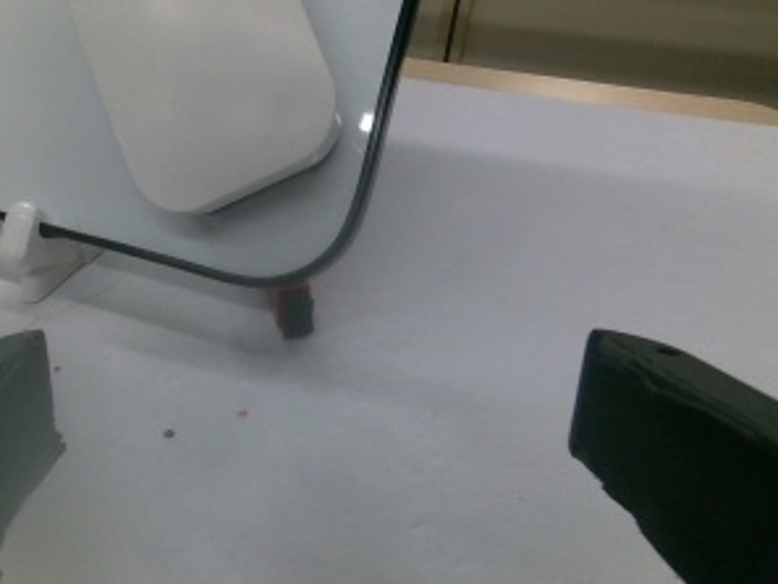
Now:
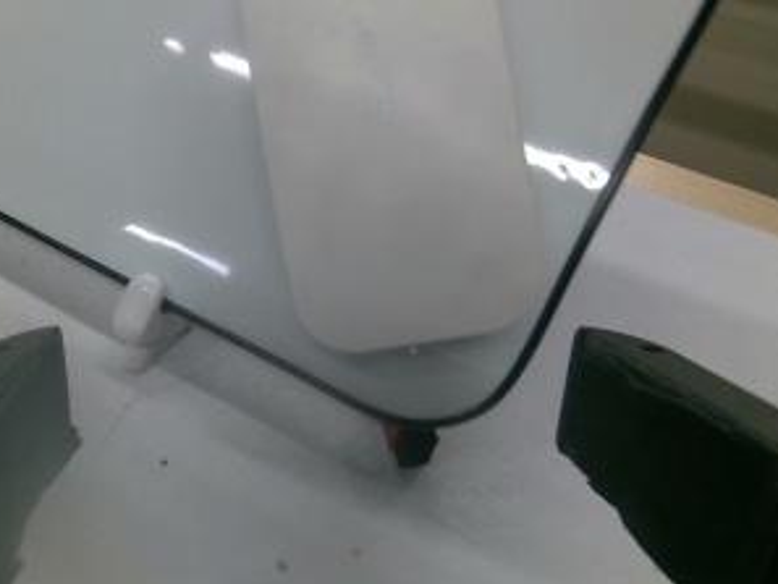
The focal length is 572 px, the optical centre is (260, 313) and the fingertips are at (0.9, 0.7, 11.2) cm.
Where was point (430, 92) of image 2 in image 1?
out of view
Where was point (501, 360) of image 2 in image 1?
[340, 198]
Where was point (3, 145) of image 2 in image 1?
out of view
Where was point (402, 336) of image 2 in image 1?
[232, 181]
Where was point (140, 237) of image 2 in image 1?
[15, 175]
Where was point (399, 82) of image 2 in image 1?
out of view
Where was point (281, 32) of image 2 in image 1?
out of view
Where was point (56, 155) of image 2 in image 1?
out of view
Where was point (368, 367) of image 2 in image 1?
[225, 239]
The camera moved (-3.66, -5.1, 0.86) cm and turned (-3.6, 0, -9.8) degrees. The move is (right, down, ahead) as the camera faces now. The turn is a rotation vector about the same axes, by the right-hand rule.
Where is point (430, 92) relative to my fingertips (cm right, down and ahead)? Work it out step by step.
Same point in image 1: out of view, so can't triangulate
Depth ≈ 14.4 cm
Right of the camera = (x − centre x) × depth ÷ focal length = (430 − 260) × 14.4 ÷ 572 = 4.3 cm
Down from the camera = (y − centre y) × depth ÷ focal length = (92 − 313) × 14.4 ÷ 572 = -5.6 cm
From the fingertips = (right, down, depth) − fingertips = (4.3, -5.6, 14.4) − (0.9, 0.7, 11.2) = (3.4, -6.3, 3.2) cm
Between the fingers? no
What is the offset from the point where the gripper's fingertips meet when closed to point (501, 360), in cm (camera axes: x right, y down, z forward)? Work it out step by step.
Same point in image 1: (340, 198)
Lens distortion: small
Without the rotation = (340, 198) rotated by (3.6, 0, 9.8) degrees = (363, 176)
Shift in y = 176 − 360 = -184 px
Pixels from centre = 176 − 313 = -137 px
Depth = (focal length × move down − pixels from centre × move ahead) ÷ shift = (572 × (-5.1) − (-137) × 0.86) ÷ (-184) = (-2917.2 − (-117.82)) ÷ (-184) = -2799.38 ÷ (-184) = 15.2 cm
Right of the camera = (x − centre x) × depth ÷ focal length = (501 − 260) × 15.2 ÷ 572 = 6.4 cm
Down from the camera = (y − centre y) × depth ÷ focal length = (360 − 313) × 15.2 ÷ 572 = 1.2 cm
From the fingertips = (right, down, depth) − fingertips = (6.4, 1.2, 15.2) − (0.9, 0.7, 11.2) = (5.5, 0.5, 4.0) cm
Between the fingers? no
